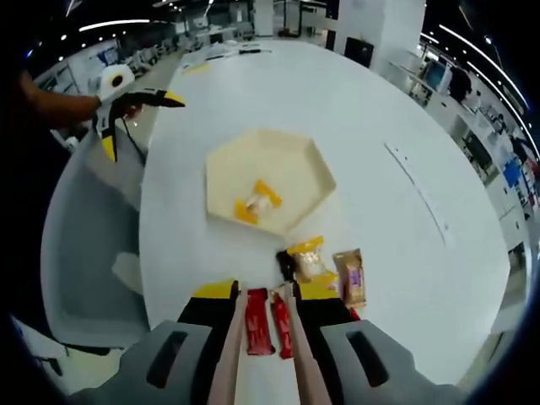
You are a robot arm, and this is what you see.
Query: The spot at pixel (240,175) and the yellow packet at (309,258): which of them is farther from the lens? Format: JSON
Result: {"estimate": "spot at pixel (240,175)"}
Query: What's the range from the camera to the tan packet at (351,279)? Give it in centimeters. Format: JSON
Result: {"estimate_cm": 20.8}
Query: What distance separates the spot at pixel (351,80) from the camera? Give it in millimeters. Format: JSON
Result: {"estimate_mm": 602}
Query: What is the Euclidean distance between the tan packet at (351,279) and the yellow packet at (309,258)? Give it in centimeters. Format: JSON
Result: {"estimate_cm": 6.9}
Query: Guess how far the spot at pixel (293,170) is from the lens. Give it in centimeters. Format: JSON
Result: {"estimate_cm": 31.5}
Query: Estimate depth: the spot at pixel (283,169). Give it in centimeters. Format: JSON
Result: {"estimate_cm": 31.7}
